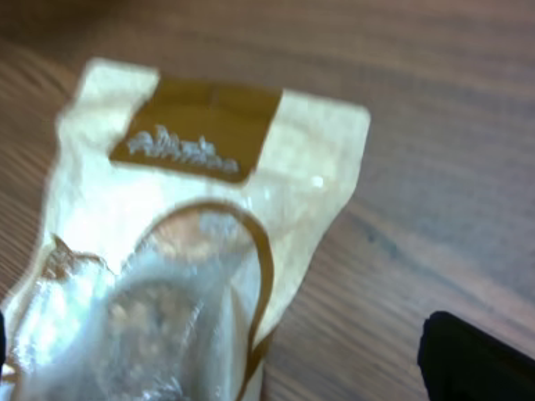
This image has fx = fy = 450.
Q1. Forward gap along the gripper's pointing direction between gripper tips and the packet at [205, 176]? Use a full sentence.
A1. The forward distance from the fingertips along the tool axis to the packet at [205, 176] is 109 millimeters.

